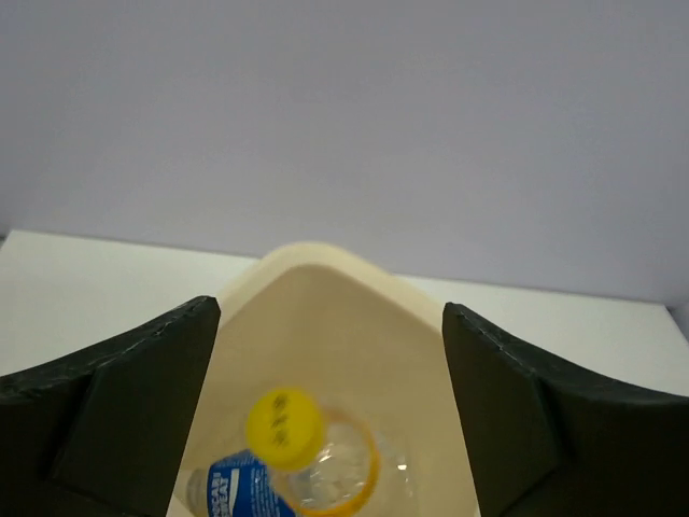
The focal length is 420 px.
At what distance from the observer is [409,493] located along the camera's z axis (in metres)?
0.361

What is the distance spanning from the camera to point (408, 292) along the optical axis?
30.8cm

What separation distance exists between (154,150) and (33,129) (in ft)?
0.388

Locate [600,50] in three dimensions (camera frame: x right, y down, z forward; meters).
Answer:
(0.253, -0.210, 0.414)

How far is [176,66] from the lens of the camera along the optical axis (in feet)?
1.300

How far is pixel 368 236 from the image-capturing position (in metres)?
0.602

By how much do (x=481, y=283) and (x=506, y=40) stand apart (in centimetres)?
40.5

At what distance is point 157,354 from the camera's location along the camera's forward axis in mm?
105

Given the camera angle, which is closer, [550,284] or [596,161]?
[596,161]

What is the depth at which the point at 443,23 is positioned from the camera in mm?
383

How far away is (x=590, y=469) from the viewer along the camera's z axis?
61 millimetres

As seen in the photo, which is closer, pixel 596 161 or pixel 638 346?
pixel 596 161

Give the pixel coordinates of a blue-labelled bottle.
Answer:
(230, 491)

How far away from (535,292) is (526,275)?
0.051 metres

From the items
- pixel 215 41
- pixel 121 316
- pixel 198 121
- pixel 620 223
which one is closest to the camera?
pixel 215 41

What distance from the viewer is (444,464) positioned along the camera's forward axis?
13.13 inches

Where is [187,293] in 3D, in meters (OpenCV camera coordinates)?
(-0.206, 0.041, 0.554)

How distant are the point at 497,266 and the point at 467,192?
184 millimetres
